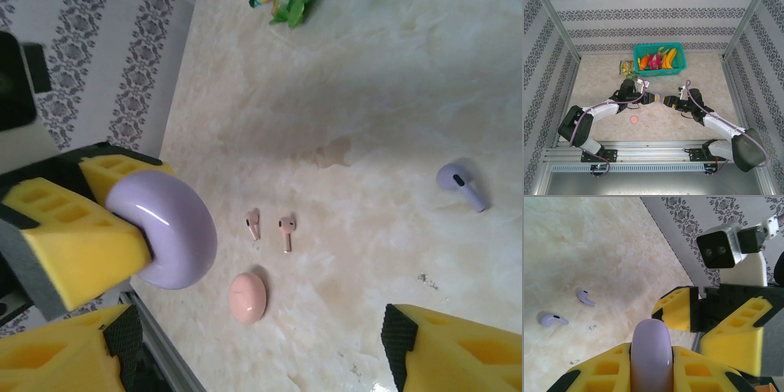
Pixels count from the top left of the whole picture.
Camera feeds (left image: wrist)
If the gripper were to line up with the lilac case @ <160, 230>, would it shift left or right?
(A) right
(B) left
B
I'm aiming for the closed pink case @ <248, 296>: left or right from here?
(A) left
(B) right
A
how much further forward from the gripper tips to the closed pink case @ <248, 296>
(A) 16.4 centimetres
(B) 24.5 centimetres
A
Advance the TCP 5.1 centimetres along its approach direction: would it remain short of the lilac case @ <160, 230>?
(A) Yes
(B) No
B
